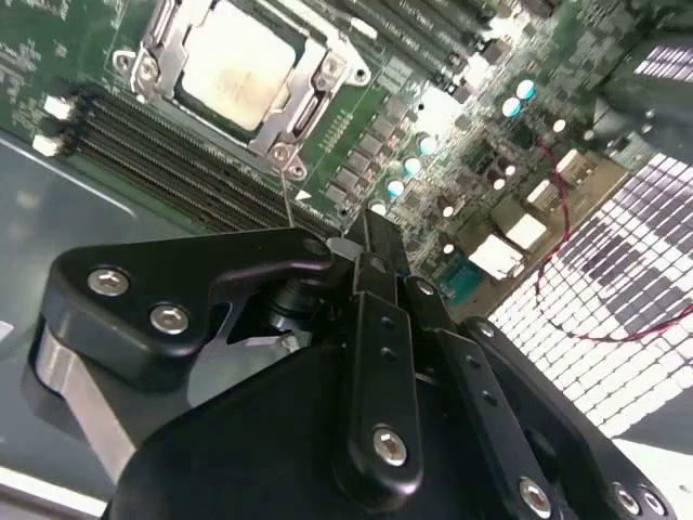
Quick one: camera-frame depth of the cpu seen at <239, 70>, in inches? roughly 7.6 in
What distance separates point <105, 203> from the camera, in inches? roughly 8.7 in
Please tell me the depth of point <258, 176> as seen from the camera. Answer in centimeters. roughly 22.5 cm
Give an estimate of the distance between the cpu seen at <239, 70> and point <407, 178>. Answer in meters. roughly 0.096 m
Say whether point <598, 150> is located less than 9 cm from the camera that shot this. no
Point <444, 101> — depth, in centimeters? roughly 20.6 cm
